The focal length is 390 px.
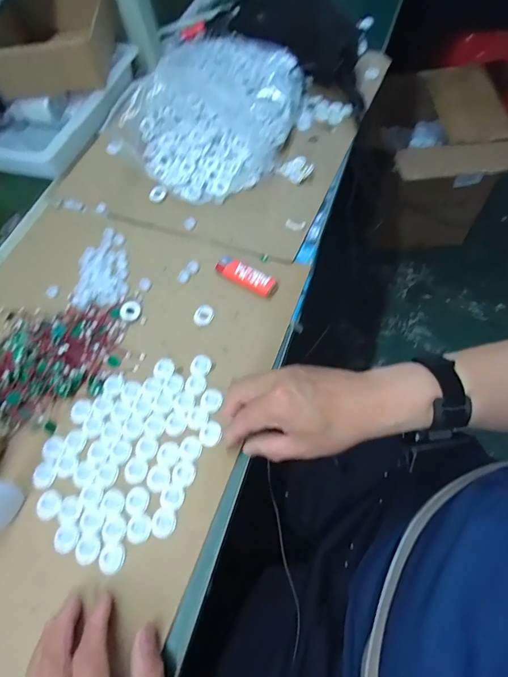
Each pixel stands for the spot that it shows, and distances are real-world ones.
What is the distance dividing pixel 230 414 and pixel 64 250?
37.2 centimetres

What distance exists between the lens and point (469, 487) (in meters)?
0.357

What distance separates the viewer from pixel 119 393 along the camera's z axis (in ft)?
1.425

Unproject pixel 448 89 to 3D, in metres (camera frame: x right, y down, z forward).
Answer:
(0.533, -0.682, 1.070)

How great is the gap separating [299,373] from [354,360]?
35.02 inches

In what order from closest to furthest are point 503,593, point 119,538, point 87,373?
point 503,593
point 119,538
point 87,373

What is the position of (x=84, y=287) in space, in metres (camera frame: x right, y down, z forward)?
(-0.219, -0.066, 0.505)

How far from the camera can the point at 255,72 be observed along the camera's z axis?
25.66 inches

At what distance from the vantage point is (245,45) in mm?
679

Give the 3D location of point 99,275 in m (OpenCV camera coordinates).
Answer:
(-0.202, -0.082, 0.512)

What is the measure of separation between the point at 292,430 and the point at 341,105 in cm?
55.8

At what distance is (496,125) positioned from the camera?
3.460 feet

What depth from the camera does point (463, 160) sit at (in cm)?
95.0

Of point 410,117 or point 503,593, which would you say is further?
point 410,117

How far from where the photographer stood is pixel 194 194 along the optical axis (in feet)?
1.845

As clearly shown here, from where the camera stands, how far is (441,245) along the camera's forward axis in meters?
1.321

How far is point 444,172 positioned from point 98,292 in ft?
2.832

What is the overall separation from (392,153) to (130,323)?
0.989m

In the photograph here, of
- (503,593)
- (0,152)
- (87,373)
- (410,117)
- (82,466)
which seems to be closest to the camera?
(503,593)

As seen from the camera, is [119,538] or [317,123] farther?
[317,123]

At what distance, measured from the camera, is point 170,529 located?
14.40 inches

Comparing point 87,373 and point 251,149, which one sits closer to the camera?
point 87,373

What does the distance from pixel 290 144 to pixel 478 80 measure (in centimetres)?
82.3
